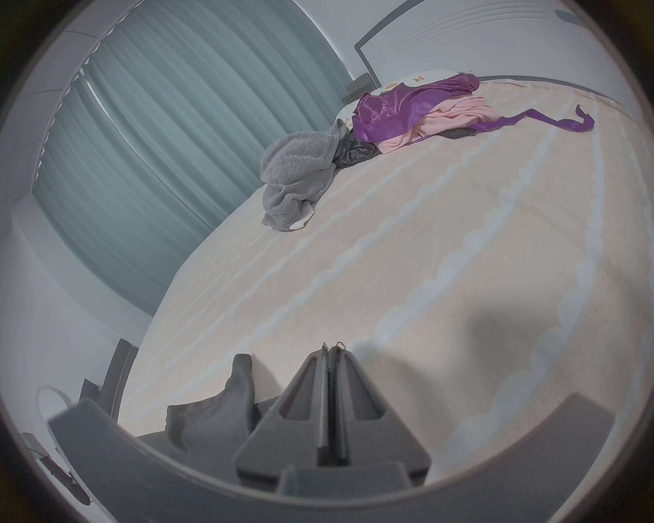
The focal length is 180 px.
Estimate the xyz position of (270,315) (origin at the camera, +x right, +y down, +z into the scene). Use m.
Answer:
(-0.058, 0.056, 0.176)

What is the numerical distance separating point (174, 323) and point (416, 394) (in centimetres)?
55.8

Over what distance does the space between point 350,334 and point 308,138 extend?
0.363m

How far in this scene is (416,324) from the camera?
0.097 m

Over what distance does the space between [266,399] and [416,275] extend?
0.484 ft

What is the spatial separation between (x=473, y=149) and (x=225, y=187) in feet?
5.063

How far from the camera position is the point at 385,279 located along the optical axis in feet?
0.424

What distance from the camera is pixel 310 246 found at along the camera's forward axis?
21.9 centimetres

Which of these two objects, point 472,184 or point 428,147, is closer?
point 472,184

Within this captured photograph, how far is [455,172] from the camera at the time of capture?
0.511ft

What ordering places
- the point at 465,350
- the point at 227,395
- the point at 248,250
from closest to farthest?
the point at 465,350
the point at 227,395
the point at 248,250

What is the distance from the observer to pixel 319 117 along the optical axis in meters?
1.174

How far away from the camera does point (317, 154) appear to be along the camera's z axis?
12.51 inches

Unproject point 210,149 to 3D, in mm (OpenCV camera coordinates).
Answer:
(-876, -844, 1045)

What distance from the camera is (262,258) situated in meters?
0.278

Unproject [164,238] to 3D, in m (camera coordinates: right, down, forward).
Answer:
(-1.524, -0.215, 1.281)

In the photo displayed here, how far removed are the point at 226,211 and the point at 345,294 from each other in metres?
1.557

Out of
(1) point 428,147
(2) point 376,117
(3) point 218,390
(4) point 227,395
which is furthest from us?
(2) point 376,117

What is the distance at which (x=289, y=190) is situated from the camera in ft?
0.858

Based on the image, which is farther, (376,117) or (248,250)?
(248,250)

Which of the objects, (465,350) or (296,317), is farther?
(296,317)

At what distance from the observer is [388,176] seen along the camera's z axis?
0.228 m

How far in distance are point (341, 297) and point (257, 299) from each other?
4.74 inches
